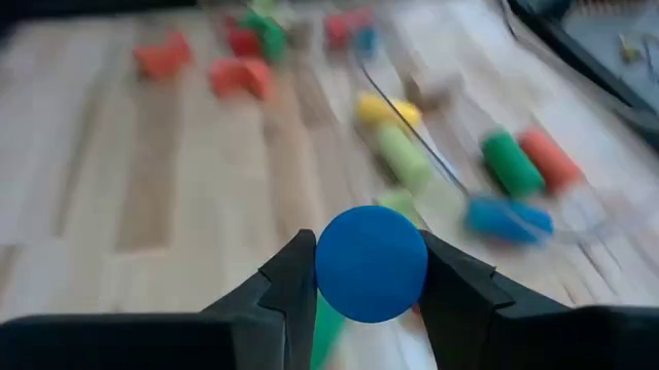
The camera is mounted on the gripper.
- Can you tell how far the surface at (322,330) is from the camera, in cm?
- 22.8 centimeters
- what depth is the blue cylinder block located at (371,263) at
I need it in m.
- 0.087 meters
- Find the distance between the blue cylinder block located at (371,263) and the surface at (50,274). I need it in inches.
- 11.6 inches
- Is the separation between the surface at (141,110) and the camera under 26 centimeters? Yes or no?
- no
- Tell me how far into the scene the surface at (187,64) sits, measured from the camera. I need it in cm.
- 42.6 centimeters
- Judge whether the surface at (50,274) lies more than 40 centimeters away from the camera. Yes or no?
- no
